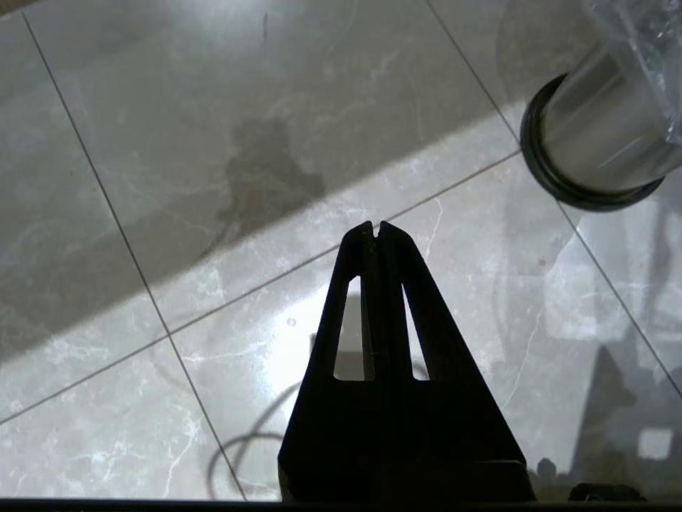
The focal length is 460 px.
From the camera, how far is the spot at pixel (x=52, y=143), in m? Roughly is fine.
About 0.72 metres.

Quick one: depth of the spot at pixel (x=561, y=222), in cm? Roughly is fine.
About 71 centimetres.

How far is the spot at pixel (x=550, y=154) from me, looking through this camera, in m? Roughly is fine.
About 0.70 metres.

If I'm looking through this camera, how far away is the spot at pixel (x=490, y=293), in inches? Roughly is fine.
About 27 inches.

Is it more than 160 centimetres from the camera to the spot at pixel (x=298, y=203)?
No.

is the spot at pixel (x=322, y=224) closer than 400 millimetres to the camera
No.

